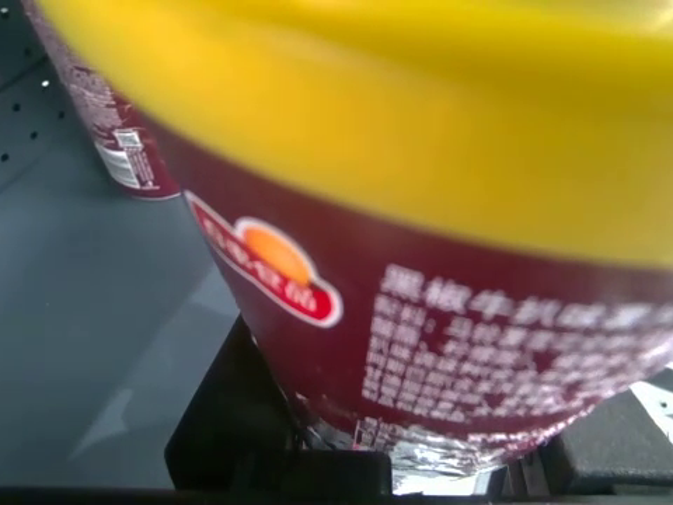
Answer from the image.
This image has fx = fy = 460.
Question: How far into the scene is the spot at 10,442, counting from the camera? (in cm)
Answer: That's 24.0 centimeters.

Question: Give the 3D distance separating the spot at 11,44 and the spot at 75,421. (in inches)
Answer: Best guess: 8.9 inches.

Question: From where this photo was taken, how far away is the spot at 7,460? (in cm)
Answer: That's 23.6 centimeters.

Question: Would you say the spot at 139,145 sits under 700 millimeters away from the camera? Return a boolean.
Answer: True

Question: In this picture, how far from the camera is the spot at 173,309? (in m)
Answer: About 0.290 meters.

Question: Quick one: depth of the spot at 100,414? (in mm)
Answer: It's roughly 252 millimeters from the lens.

